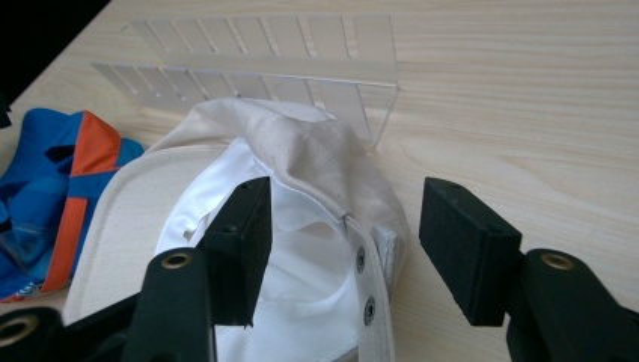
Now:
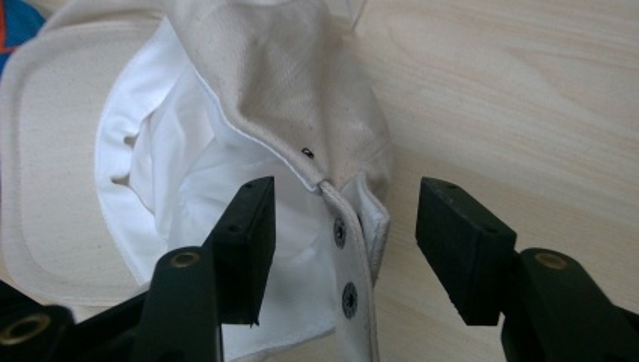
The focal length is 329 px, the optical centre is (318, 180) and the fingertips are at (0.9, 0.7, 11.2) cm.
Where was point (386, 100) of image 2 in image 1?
[403, 198]
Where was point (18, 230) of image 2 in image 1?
[77, 311]
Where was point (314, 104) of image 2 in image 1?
[341, 180]
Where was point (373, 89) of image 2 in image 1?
[391, 186]
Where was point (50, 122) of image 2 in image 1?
[128, 220]
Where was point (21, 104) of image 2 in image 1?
[113, 205]
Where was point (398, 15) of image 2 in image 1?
[409, 137]
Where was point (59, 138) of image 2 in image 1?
[132, 232]
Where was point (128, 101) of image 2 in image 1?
[193, 204]
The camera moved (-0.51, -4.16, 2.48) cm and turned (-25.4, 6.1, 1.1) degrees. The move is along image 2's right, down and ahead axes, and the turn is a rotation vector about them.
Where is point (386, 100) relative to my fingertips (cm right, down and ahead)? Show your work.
In image 1: (403, 198)
Lens distortion: small
With the camera's turn undone = (403, 198) rotated by (25.4, -6.1, -1.1) degrees = (370, 45)
Parallax in y = 45 - 100 = -55 px
Pixels from centre = 45 - 180 = -135 px
Depth = (focal length * move down - pixels from centre * move ahead) / parallax = (329 * (-4.16) - (-135) * 2.48) / (-55) = (-1368.64 - (-334.8)) / (-55) = -1033.84 / (-55) = 18.8 cm
Right of the camera = (x - centre x) * depth / focal length = (386 - 318) * 18.8 / 329 = 3.9 cm
Down from the camera = (y - centre y) * depth / focal length = (100 - 180) * 18.8 / 329 = -4.6 cm
Offset = (right, down, depth) - fingertips = (3.9, -4.6, 18.8) - (0.9, 0.7, 11.2) = (3.0, -5.3, 7.6) cm
Would closing now pinch that exact spot? no
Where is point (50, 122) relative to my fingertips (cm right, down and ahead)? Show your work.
In image 1: (128, 220)
Lens distortion: small
With the camera's turn undone = (128, 220) rotated by (25.4, -6.1, -1.1) degrees = (67, 72)
Parallax in y = 72 - 122 = -50 px
Pixels from centre = 72 - 180 = -108 px
Depth = (focal length * move down - pixels from centre * move ahead) / parallax = (329 * (-4.16) - (-108) * 2.48) / (-50) = (-1368.64 - (-267.84)) / (-50) = -1100.8 / (-50) = 22.0 cm
Right of the camera: about -18.2 cm
Down from the camera: about -3.9 cm
Offset = (right, down, depth) - fingertips = (-18.2, -3.9, 22.0) - (0.9, 0.7, 11.2) = (-19.1, -4.6, 10.8) cm
Would closing now pinch that exact spot? no
